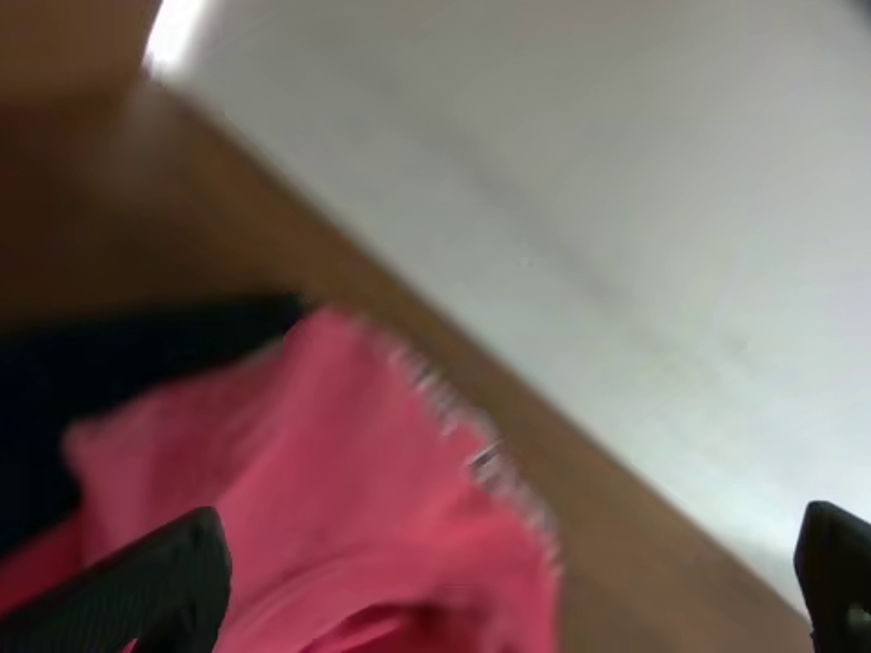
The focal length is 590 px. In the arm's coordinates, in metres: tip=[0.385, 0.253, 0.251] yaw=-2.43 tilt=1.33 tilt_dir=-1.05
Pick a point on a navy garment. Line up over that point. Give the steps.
Navy garment: at (33, 380)
Going straight down, the gripper lands: below the image
Offset right in the image ~ -0.112 m
Offset up in the image ~ 0.152 m
Image right, in the arm's axes = (cos(yaw), sin(yaw)) = (cos(-2.43), sin(-2.43)) = (-0.757, -0.653)
Image up, in the arm's axes = (-sin(yaw), cos(yaw)) = (0.653, -0.757)
Move = offset right * image right + offset up * image up = -0.112 * (-0.757, -0.653) + 0.152 * (0.653, -0.757) = (0.184, -0.042) m
Goal = tip + move = (0.385, 0.253) + (0.184, -0.042) = (0.569, 0.211) m
Distance to move = sqrt(0.184**2 + (-0.042)**2) = 0.189 m
Lined up before moving (within 0.02 m)? 0.189 >= 0.02, so no
